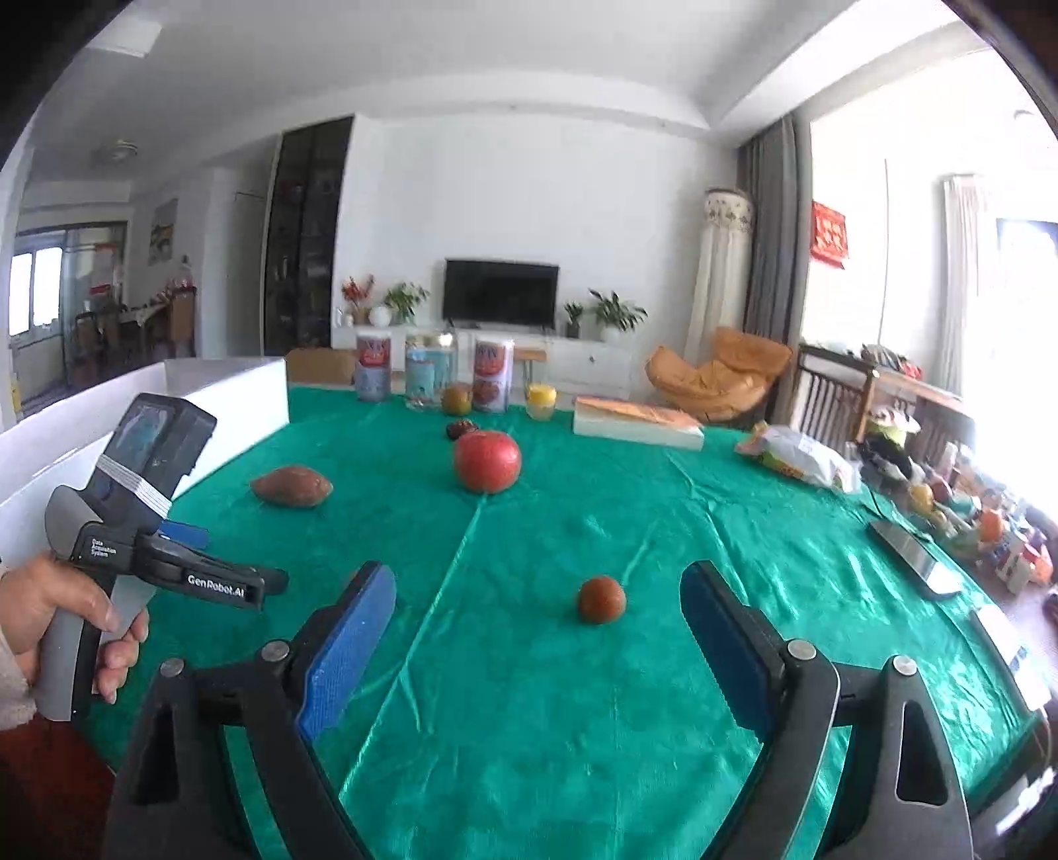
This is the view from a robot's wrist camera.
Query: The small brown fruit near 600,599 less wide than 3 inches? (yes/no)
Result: Yes.
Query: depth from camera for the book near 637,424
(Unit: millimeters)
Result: Depth: 609 millimeters.
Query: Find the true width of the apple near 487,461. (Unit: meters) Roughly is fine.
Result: Probably around 0.07 meters.
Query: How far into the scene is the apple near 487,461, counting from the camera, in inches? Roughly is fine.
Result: Estimated at 15 inches.
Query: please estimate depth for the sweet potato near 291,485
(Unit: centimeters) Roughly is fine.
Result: Its depth is about 32 centimeters.
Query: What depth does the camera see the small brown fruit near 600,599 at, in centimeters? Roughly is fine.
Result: The small brown fruit near 600,599 sits about 25 centimeters away.
